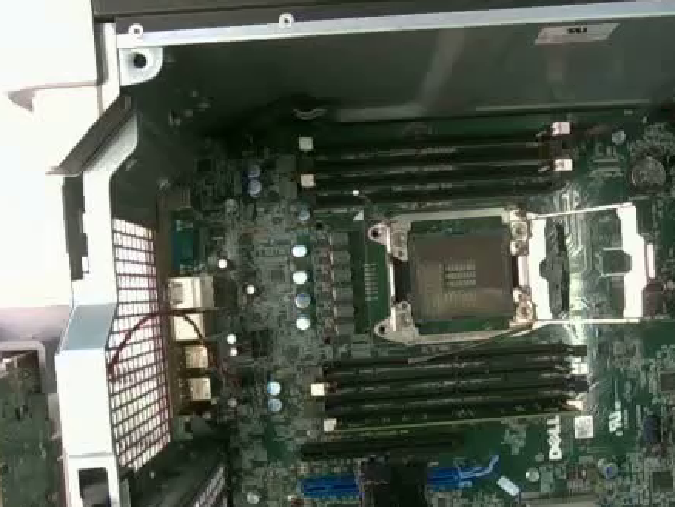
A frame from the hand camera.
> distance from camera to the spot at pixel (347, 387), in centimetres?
Approximately 34.5cm
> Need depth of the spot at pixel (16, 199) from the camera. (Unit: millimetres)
Approximately 379mm
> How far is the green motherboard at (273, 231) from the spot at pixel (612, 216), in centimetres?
Approximately 19.8cm
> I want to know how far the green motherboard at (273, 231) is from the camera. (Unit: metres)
Approximately 0.355m
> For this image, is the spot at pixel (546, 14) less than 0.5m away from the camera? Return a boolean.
True
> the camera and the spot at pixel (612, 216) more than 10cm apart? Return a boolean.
True
